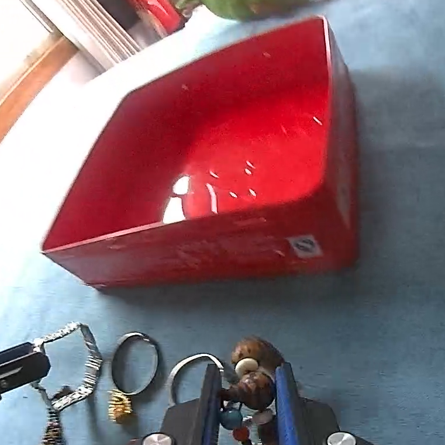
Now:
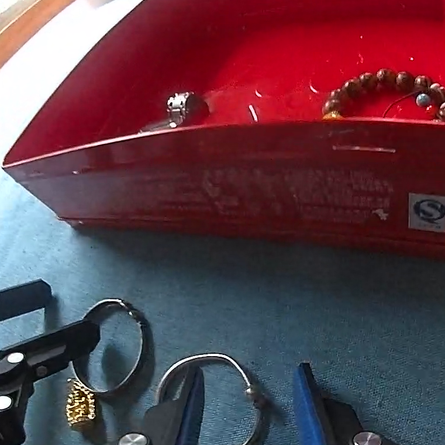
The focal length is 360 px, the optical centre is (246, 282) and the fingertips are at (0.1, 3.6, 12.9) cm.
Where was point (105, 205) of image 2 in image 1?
[119, 272]
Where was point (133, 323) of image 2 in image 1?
[149, 346]
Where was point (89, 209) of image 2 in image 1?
[108, 276]
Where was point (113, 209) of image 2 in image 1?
[124, 274]
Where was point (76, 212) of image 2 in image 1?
[99, 279]
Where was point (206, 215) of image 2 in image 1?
[184, 270]
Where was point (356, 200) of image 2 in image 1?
[262, 248]
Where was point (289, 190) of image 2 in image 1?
[225, 249]
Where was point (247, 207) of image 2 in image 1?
[205, 262]
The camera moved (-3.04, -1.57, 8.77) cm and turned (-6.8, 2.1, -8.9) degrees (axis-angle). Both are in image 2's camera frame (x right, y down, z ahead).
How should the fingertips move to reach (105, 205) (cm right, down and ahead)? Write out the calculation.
Same point in image 1: (119, 272)
Lens distortion: too large to triangulate
Depth ≈ 17.6 cm
Right of the camera ≈ -7.4 cm
Down from the camera ≈ -4.0 cm
From the fingertips = (right, down, depth) - fingertips = (-7.4, -4.0, 17.6) - (0.1, 3.6, 12.9) = (-7.5, -7.6, 4.7) cm
Between the fingers? no
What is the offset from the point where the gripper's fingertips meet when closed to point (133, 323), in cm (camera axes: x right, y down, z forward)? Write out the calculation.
Same point in image 1: (149, 346)
Lens distortion: small
Without the rotation = (149, 346) rotated by (6.8, -2.1, 8.9) degrees = (130, 287)
Disparity in y = 287 - 323 = -36 px
Pixels from centre = 287 - 282 = 5 px
Depth = (focal length × move down - pixels from centre × move ahead) / disparity = (360 × (-1.57) - 5 × 8.77) / (-36) = (-565.2 - 43.85) / (-36) = -609.05 / (-36) = 16.9 cm
Right of the camera ≈ -5.5 cm
Down from the camera ≈ 2.0 cm
From the fingertips = (right, down, depth) - fingertips = (-5.5, 2.0, 16.9) - (0.1, 3.6, 12.9) = (-5.6, -1.6, 4.0) cm
Between the fingers? no
